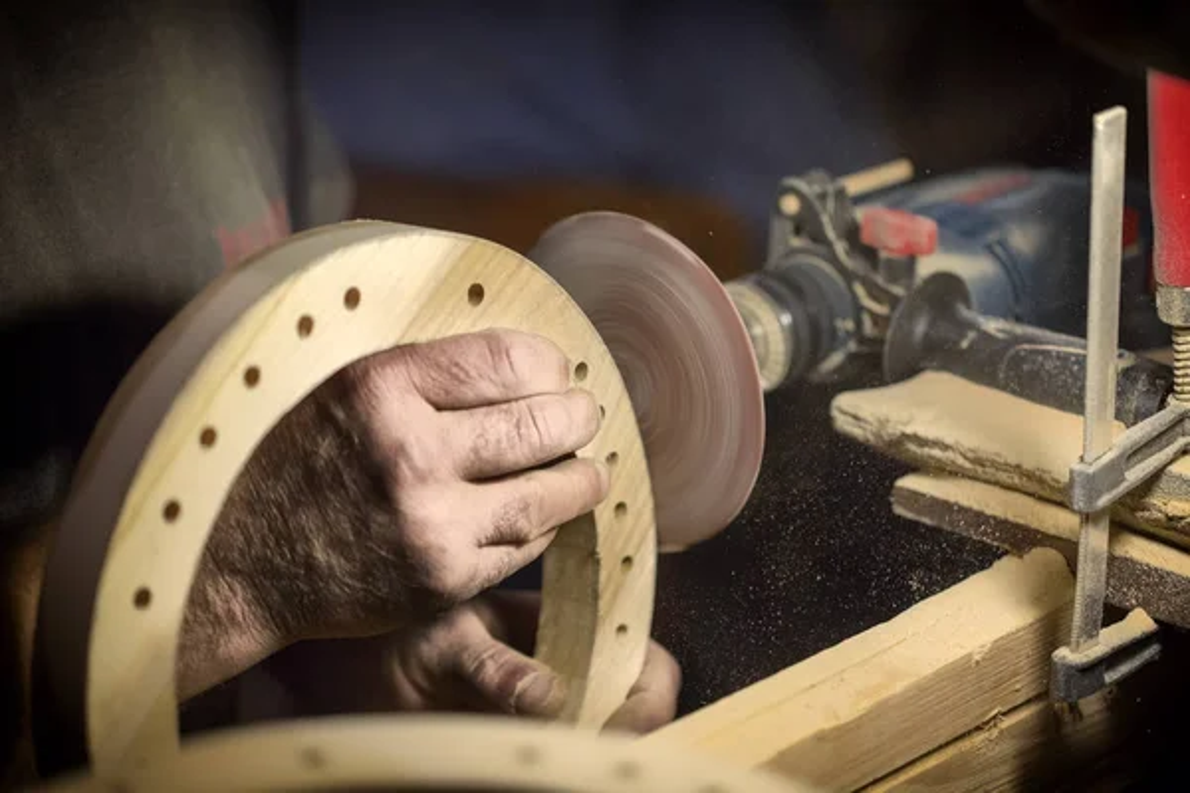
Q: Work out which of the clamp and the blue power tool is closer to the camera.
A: The clamp.
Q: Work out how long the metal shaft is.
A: Approximately 219 mm.
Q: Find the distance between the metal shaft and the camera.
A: Approximately 903 mm.
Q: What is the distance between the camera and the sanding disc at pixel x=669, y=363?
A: Approximately 932 mm.
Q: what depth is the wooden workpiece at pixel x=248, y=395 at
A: Approximately 736 mm.
